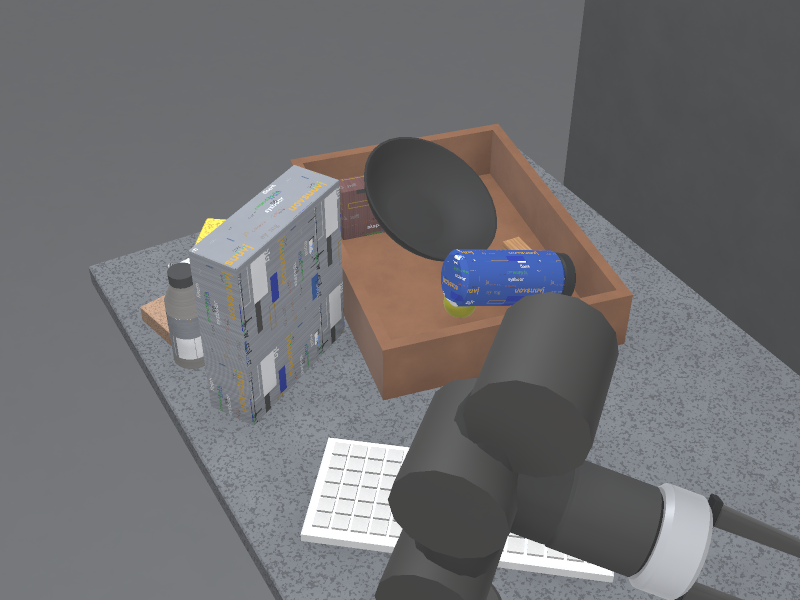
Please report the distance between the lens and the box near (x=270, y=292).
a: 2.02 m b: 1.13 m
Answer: b
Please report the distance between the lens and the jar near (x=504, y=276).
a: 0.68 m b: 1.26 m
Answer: b
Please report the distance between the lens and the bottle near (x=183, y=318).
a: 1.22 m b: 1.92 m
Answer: a
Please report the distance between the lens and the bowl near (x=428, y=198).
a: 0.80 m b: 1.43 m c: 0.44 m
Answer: b
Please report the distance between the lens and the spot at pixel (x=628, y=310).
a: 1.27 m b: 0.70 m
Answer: a
